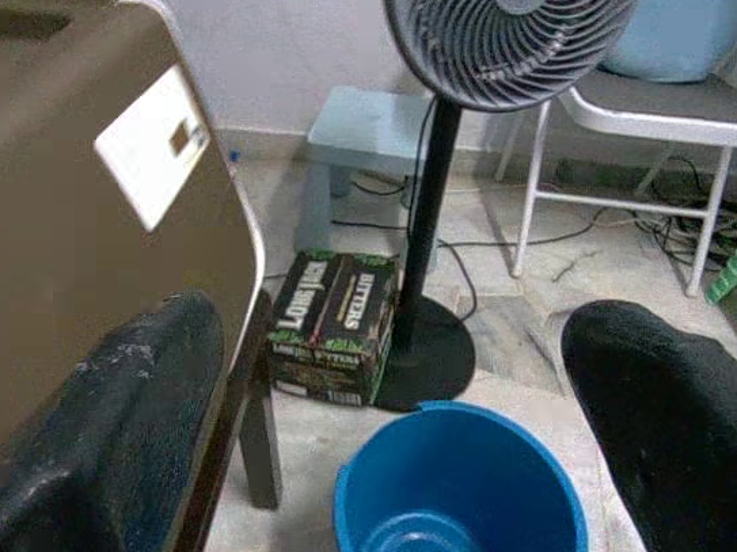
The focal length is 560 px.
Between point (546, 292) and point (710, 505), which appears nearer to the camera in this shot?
point (710, 505)

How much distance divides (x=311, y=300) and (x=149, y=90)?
639mm

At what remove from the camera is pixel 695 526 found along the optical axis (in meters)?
0.067

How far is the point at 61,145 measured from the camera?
220mm

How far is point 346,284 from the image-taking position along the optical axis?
927 mm

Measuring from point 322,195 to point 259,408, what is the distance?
1.914 feet

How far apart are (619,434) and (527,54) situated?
0.547 metres

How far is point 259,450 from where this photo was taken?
2.238ft

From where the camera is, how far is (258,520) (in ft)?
2.590

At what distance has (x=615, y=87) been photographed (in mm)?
1067

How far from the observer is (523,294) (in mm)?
1160

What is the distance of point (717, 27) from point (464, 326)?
2.442ft

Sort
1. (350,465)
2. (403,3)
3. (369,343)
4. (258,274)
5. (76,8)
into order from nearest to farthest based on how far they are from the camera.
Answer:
(76,8) < (258,274) < (403,3) < (350,465) < (369,343)

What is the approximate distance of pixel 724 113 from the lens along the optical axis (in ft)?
3.281

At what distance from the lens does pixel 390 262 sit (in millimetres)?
958

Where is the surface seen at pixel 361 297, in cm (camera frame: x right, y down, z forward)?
(-1.2, 3.7, 90.7)

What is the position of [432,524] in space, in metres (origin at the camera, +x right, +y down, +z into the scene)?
(0.091, 0.356, 0.780)

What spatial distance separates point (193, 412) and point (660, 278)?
1.339 meters

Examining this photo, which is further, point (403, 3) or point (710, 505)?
point (403, 3)

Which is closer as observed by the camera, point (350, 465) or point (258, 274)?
point (258, 274)

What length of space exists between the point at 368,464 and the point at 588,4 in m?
0.546

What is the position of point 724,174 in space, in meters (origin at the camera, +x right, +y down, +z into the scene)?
(0.734, -0.210, 1.149)

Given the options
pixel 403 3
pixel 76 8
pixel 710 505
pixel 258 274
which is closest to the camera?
pixel 710 505
